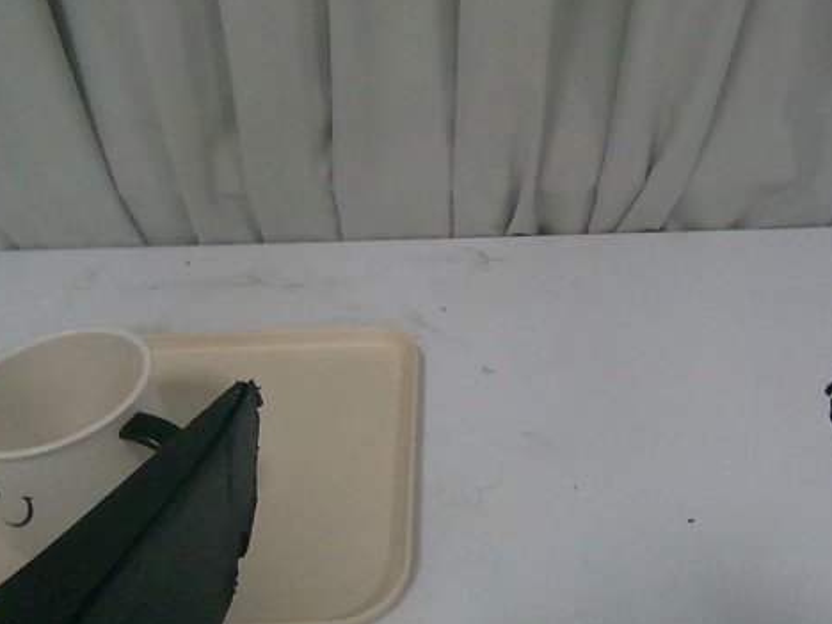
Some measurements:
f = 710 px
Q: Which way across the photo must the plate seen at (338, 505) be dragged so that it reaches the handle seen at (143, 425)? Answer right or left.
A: left
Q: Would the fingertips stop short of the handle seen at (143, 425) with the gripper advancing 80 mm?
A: yes
